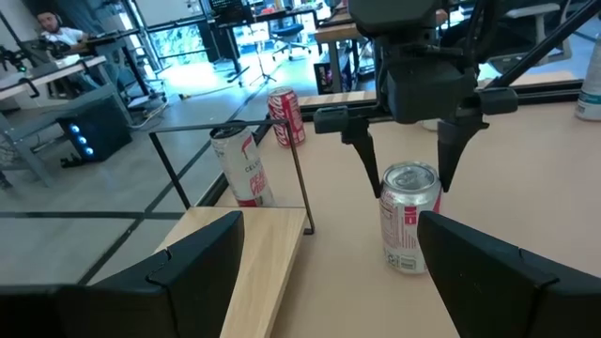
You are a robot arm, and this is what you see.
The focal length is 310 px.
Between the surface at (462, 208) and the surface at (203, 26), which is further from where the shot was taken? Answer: surface at (203, 26)
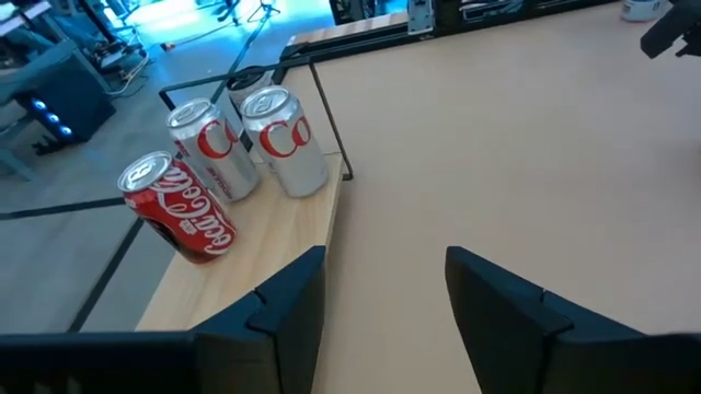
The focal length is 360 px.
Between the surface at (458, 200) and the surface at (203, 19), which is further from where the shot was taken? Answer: surface at (203, 19)
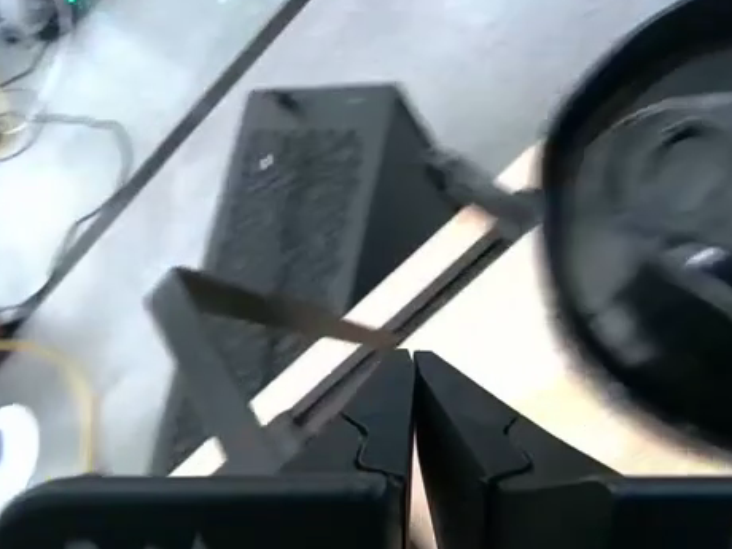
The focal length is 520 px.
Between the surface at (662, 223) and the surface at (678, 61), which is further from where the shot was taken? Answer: surface at (678, 61)
